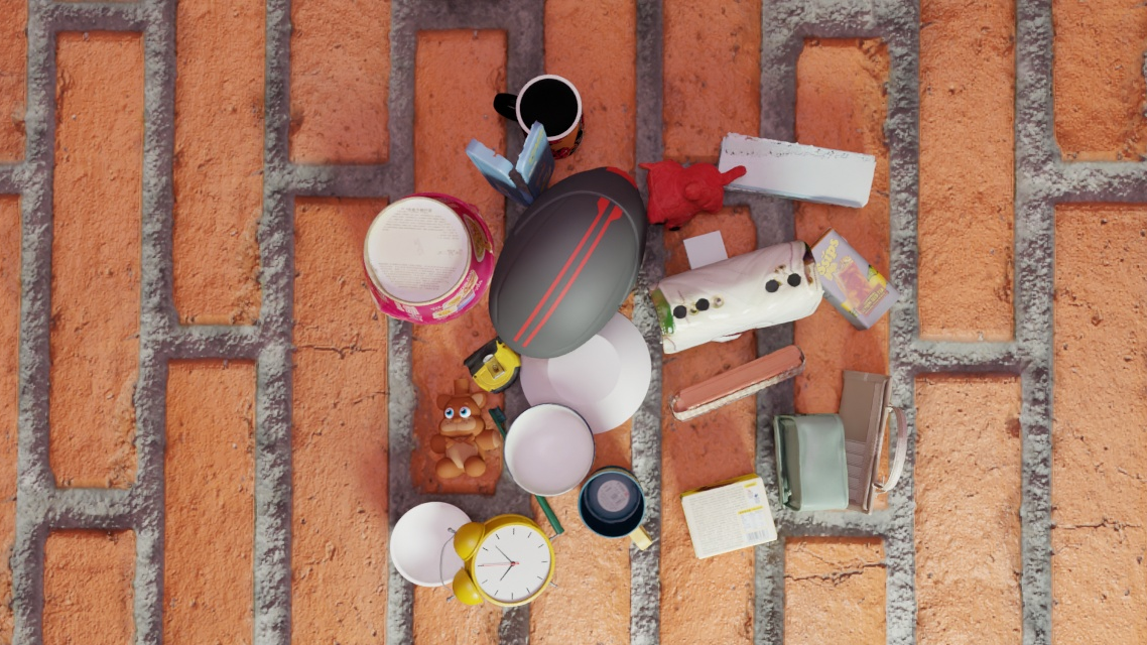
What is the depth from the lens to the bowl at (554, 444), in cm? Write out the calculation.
Opposite edges: (548, 403), (548, 496)
True size across the view ≈ 12.0 cm
Size in the image = 496 - 403 = 93 px
Focal length ≈ 920 px
Distance = focal length * true size / size in the image = 920 * 12.0 / 93 = 118.7 cm
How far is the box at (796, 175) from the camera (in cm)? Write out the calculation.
Opposite edges: (719, 159), (872, 184)
True size across the view ≈ 20.1 cm
Size in the image = sqrt((872 - 719)^2 + (184 - 159)^2) = 155 px
Distance = focal length * true size / size in the image = 920 * 20.1 / 155 = 119.3 cm
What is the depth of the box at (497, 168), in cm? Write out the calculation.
Opposite edges: (465, 153), (545, 131)
True size across the view ≈ 10.1 cm
Size in the image = sqrt((545 - 465)^2 + (153 - 131)^2) = 83 px
Distance = focal length * true size / size in the image = 920 * 10.1 / 83 = 112.0 cm
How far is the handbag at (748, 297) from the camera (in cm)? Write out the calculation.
Opposite edges: (659, 320), (816, 272)
True size across the view ≈ 19.9 cm
Size in the image = sqrt((816 - 659)^2 + (320 - 272)^2) = 164 px
Distance = focal length * true size / size in the image = 920 * 19.9 / 164 = 111.6 cm
